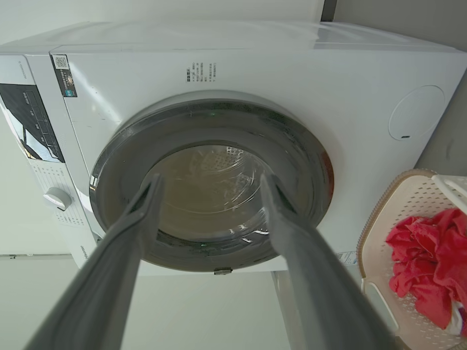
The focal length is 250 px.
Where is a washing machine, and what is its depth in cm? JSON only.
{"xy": [211, 103], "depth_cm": 37.3}
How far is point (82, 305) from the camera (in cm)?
6.0
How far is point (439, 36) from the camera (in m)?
0.498
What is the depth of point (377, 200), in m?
0.593
